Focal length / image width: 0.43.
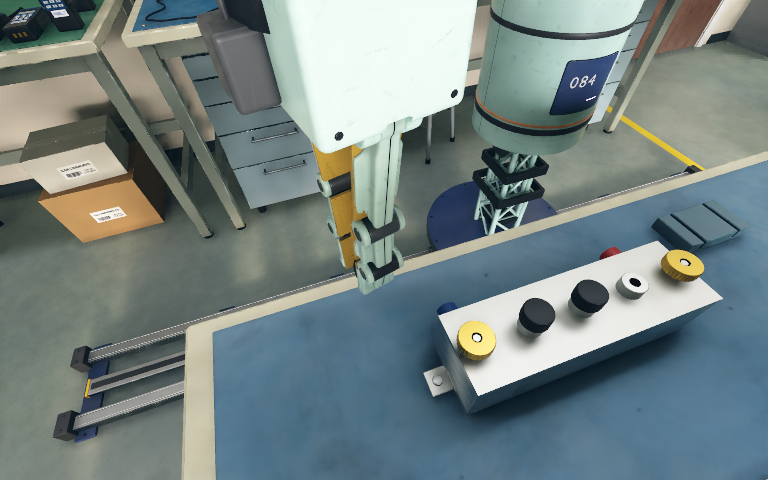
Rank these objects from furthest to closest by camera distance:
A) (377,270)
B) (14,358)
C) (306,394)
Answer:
(14,358) → (306,394) → (377,270)

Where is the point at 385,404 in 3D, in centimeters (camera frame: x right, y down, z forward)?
(0.1, 15.2, 32.2)

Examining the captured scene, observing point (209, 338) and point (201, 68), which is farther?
point (201, 68)

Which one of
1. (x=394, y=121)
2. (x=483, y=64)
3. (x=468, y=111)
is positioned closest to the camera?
(x=394, y=121)

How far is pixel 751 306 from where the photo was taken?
0.371 metres

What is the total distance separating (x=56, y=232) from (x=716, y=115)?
12.176 feet

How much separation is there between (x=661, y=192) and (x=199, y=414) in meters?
0.631

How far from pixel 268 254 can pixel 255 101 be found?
1463 mm

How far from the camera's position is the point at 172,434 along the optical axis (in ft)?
3.583

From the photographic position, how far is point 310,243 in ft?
5.177

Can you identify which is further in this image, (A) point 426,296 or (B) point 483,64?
(B) point 483,64

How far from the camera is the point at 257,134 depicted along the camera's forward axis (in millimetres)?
1374

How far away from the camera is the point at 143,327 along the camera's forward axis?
4.385ft

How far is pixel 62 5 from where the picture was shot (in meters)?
0.955

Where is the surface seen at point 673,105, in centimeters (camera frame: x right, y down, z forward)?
(183.9, -85.4, 220.4)

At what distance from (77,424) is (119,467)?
20.1 cm

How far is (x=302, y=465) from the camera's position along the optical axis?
0.293 metres

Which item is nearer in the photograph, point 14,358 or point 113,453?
point 113,453

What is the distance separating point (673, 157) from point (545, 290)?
7.076ft

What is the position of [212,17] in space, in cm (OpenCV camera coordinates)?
(-7.4, -9.6, 15.0)

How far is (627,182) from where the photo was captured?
5.775 ft

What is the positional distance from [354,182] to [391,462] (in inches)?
9.42

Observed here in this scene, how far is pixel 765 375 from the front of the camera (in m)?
0.326
